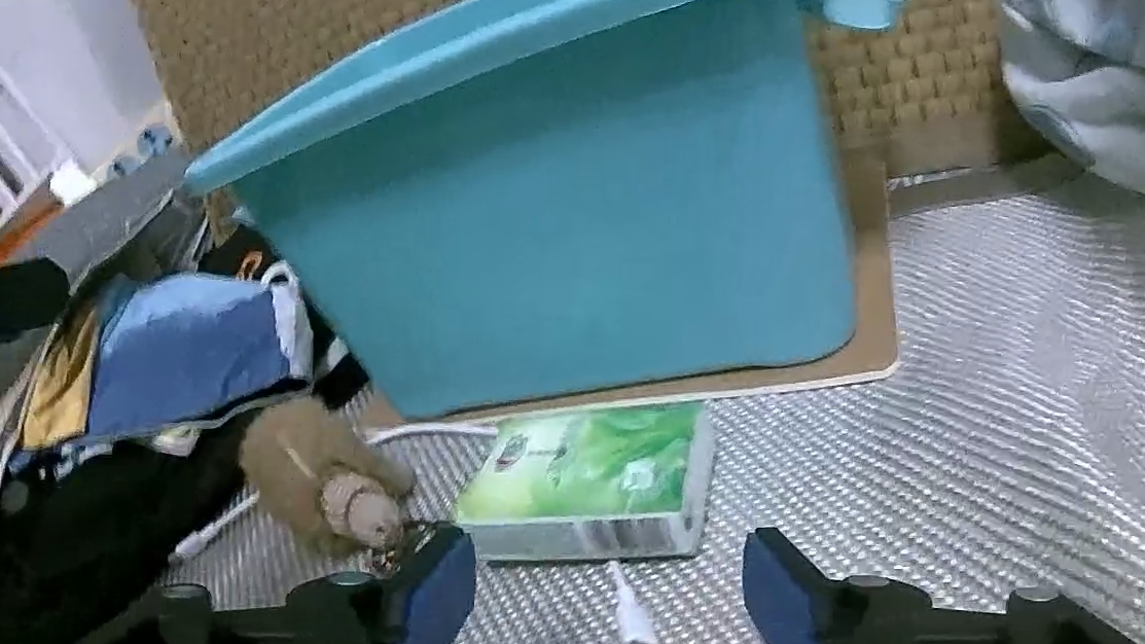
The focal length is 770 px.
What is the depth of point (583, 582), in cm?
23.6
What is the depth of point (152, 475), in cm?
36.3
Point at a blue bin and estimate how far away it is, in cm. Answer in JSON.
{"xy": [574, 179], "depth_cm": 24.9}
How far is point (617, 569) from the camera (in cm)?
22.8
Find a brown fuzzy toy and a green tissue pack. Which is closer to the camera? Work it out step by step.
Brown fuzzy toy: pixel (311, 472), depth ≈ 27.3 cm
Green tissue pack: pixel (580, 481), depth ≈ 23.3 cm
Comparison: 23.3 < 27.3
Answer: green tissue pack
